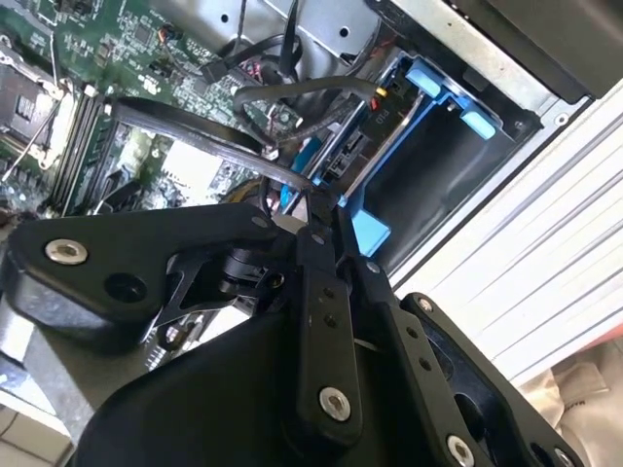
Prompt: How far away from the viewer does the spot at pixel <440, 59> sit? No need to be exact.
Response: 17 cm

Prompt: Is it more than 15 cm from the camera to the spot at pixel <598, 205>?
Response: Yep

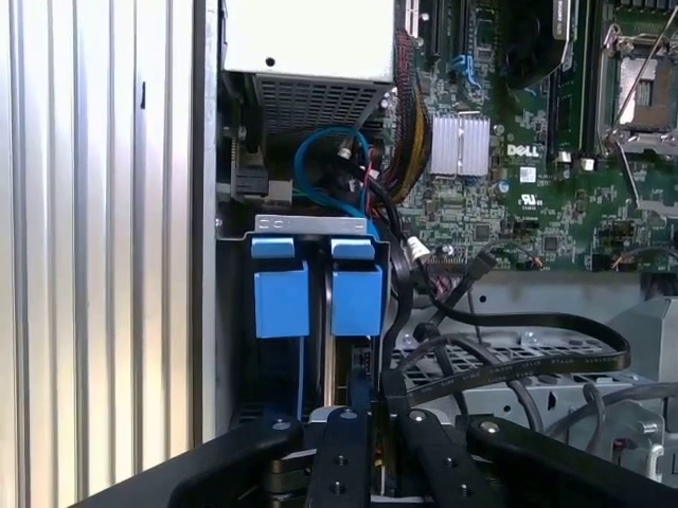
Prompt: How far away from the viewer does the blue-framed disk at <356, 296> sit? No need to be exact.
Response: 17 cm

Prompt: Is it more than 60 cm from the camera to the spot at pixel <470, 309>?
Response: Nope

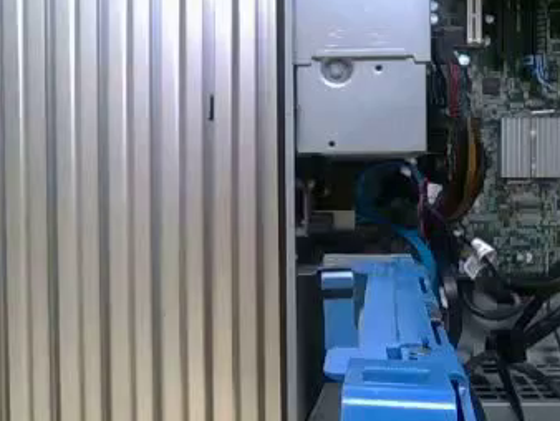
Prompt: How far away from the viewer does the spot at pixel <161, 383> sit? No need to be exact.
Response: 50 cm

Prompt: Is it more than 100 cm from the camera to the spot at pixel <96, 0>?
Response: Nope

